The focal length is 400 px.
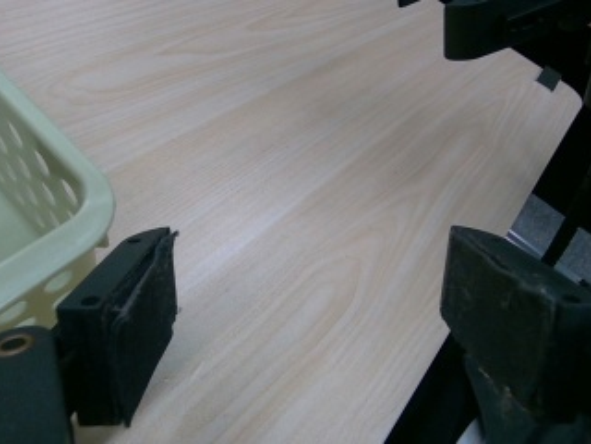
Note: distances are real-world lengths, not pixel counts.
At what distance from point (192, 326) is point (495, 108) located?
1.133 ft

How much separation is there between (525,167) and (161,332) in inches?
13.52

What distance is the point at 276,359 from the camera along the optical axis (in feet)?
0.601

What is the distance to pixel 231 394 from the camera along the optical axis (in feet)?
0.554

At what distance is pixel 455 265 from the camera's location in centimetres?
9.3

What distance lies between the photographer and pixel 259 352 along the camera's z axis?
0.183 m

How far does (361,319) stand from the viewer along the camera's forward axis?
0.210 metres

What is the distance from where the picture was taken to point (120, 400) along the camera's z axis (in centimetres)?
6.6

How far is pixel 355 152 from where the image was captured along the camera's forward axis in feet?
0.932

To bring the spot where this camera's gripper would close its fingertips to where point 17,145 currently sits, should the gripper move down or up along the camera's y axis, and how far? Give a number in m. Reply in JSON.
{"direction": "up", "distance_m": 0.034}

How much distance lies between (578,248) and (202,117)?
1582mm

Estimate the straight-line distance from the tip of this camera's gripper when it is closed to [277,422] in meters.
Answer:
0.095

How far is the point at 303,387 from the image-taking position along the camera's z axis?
18.0 cm

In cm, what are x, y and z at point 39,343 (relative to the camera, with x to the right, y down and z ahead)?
(-4.1, 1.9, 6.2)

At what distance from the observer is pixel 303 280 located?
0.212 meters

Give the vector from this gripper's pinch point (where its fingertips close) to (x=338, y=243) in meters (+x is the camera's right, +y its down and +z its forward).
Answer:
(0.020, 0.005, 0.120)

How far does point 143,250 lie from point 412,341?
0.168 meters

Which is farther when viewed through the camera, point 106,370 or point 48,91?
point 48,91

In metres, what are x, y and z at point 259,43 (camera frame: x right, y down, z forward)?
(-0.030, -0.145, 0.325)

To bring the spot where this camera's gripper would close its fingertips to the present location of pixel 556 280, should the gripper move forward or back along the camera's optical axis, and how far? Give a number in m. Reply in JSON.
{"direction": "back", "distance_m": 0.042}

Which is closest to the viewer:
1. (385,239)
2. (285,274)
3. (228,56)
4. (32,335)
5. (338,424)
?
(32,335)

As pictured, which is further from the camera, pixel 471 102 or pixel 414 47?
pixel 414 47

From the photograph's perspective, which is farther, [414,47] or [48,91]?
[414,47]

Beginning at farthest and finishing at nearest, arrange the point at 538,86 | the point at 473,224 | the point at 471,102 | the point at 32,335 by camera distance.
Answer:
the point at 538,86 > the point at 471,102 > the point at 473,224 > the point at 32,335

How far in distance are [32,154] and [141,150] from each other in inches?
3.91

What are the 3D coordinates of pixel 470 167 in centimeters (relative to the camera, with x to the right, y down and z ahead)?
(13.5, -4.2, 31.6)
